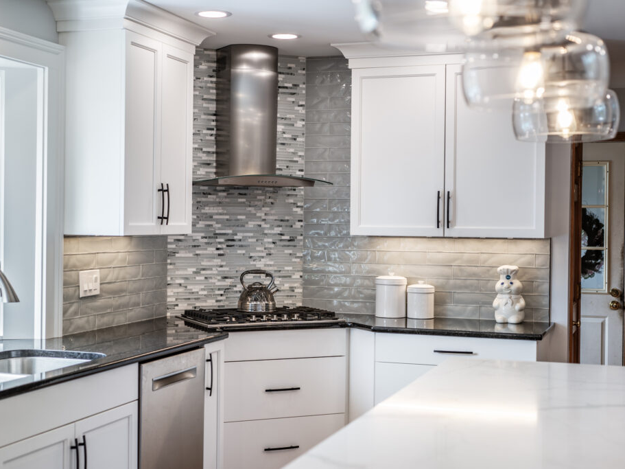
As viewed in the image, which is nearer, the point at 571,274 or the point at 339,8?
the point at 339,8

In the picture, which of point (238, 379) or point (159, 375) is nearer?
point (159, 375)

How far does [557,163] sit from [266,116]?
5.37ft

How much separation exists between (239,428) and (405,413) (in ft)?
6.27

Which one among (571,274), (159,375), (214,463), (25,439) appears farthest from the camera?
(571,274)

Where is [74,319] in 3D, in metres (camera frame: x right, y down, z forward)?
(-1.10, 0.39, 3.22)

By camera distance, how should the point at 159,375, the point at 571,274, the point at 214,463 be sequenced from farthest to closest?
the point at 571,274 → the point at 214,463 → the point at 159,375

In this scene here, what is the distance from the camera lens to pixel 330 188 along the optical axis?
4171mm

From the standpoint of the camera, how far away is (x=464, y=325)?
3.64 meters

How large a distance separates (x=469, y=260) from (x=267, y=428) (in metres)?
1.47

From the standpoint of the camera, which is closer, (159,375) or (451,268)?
(159,375)

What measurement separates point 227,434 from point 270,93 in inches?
72.9

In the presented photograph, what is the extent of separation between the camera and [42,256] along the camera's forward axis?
3040mm

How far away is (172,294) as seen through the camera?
396cm

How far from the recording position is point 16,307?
9.93ft

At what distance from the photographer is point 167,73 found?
338cm

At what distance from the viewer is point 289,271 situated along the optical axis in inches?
165

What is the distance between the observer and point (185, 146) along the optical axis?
11.6 feet

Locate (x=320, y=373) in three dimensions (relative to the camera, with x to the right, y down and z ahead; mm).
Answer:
(39, 718, 3634)

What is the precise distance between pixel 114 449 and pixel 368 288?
1.97 m

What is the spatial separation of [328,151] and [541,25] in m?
3.22

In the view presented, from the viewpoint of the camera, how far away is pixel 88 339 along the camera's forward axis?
305 centimetres

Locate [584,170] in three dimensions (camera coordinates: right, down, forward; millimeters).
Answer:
(2058, -482, 5339)
